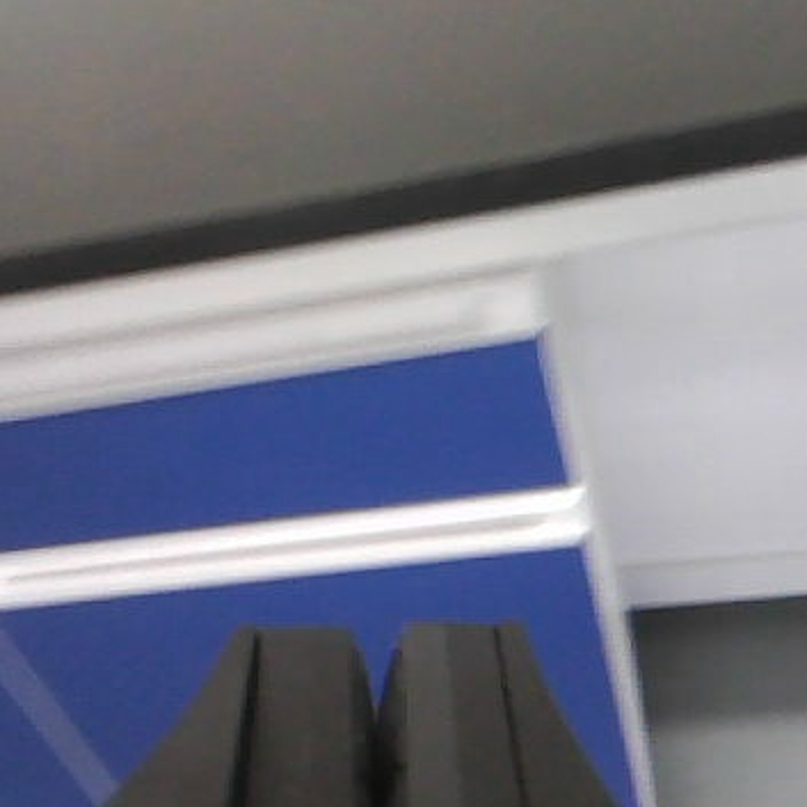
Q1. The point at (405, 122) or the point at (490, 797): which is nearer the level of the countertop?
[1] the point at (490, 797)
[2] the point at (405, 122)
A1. 2

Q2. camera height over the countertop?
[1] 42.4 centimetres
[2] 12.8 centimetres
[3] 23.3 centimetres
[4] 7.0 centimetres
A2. 3

